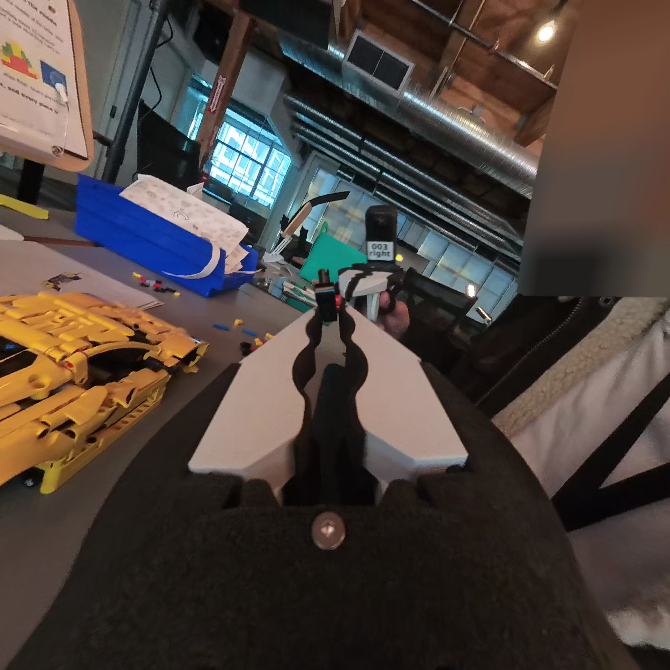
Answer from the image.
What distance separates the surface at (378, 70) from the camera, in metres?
About 2.90 metres.
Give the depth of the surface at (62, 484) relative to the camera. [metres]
0.17 metres, roughly.
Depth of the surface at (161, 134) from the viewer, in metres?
That's 1.21 metres.
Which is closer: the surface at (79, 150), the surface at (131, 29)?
Looks like the surface at (79, 150).
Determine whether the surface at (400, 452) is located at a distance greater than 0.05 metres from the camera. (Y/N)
Y
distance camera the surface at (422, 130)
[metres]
Looks like 3.30 metres.
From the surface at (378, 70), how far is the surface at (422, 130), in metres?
roughly 0.78 metres
